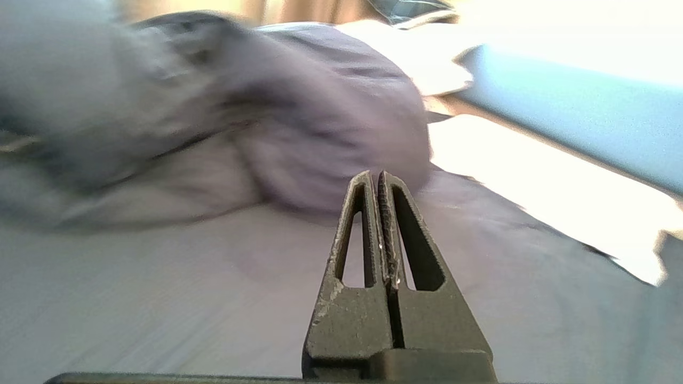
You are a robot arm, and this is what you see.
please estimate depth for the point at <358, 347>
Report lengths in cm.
Approx. 7 cm
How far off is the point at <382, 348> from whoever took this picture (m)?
Approx. 0.07 m
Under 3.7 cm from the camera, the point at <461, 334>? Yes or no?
No
